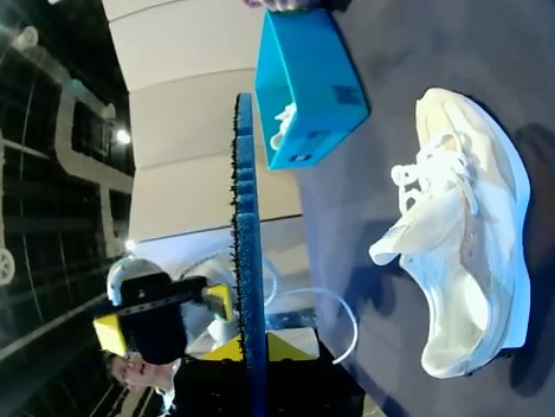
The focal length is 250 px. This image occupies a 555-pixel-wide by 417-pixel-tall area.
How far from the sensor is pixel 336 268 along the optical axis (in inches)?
27.34

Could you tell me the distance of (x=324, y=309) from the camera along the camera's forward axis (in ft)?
2.716

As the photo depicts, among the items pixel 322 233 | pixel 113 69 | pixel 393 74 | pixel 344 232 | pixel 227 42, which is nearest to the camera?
pixel 393 74

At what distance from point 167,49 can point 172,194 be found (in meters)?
1.330

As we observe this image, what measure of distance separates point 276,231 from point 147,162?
52.49 inches

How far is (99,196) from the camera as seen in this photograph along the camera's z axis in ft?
15.250

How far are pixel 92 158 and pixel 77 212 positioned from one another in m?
1.287

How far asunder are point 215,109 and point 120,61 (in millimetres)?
1067

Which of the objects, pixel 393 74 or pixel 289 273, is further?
pixel 289 273

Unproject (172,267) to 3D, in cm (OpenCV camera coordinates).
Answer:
(-86.1, 46.5, 187.2)

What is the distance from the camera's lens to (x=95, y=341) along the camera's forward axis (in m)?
3.881

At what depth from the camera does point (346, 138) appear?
1.738 feet

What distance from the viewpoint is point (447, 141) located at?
18.6 cm

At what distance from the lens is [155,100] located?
2007 millimetres

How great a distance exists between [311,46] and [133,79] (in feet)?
7.315

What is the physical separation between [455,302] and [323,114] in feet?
1.136

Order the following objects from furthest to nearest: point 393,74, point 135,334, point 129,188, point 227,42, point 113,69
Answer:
1. point 129,188
2. point 113,69
3. point 227,42
4. point 393,74
5. point 135,334

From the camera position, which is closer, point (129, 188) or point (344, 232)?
point (344, 232)

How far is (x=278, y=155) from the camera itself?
61.5 cm

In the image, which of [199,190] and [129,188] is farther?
[129,188]

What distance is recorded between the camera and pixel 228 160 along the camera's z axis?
2.093 metres

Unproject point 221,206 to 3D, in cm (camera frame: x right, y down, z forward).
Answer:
(-42.3, -1.8, 187.7)

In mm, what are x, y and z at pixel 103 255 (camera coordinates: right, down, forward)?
(-3993, 957, 4660)
